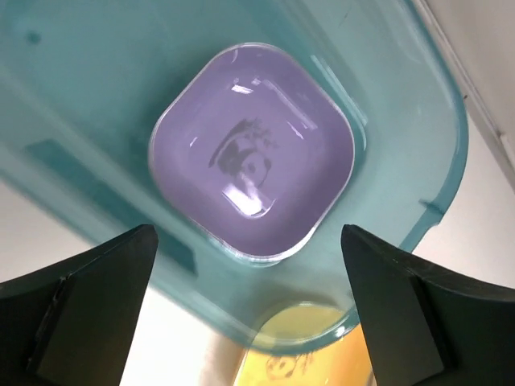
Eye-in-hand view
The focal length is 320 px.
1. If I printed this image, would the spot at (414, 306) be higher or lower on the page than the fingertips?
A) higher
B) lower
B
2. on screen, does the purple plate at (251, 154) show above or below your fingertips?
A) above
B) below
A
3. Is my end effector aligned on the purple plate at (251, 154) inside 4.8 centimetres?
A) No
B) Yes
A
